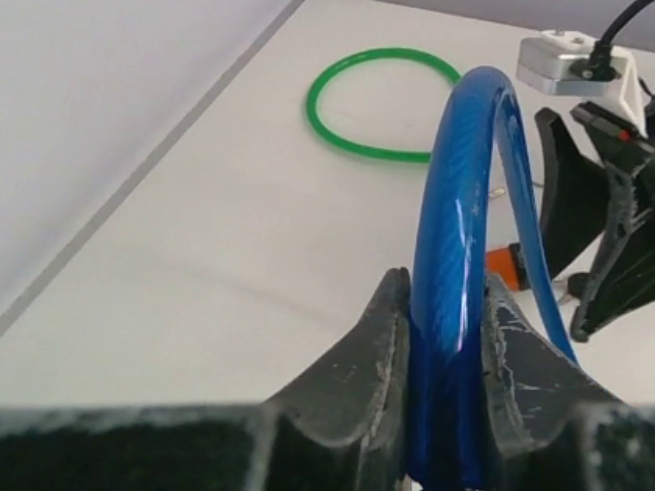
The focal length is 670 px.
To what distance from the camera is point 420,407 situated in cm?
10.5

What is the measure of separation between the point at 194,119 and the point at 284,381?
1.299 feet

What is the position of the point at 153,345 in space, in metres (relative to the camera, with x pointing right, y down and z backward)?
(-0.158, 0.093, -0.680)

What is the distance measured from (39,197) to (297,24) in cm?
41.0

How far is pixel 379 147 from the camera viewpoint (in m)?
0.769

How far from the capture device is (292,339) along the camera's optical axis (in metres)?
0.645

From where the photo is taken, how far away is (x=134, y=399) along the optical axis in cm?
65.3

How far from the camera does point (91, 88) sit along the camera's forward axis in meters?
0.759

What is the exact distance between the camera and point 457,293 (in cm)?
11.0

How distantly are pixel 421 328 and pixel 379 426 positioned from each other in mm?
40

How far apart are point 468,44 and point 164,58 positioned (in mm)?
374

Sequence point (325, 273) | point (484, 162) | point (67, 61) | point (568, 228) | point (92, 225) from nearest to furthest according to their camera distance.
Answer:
1. point (484, 162)
2. point (568, 228)
3. point (325, 273)
4. point (67, 61)
5. point (92, 225)

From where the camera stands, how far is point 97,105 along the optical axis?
0.773 m

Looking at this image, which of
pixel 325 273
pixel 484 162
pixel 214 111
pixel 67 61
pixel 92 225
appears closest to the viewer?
pixel 484 162

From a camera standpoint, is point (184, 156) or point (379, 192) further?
point (184, 156)

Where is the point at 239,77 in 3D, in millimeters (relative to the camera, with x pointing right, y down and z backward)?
(-111, -221, -902)

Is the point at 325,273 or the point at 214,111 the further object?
the point at 214,111

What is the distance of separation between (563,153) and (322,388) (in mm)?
359

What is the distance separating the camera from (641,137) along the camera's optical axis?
13.54 inches

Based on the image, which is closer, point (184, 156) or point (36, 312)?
point (36, 312)

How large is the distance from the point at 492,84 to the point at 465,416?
0.258 ft

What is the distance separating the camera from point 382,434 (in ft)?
0.230

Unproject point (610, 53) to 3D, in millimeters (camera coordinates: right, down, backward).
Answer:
(148, -101, -326)
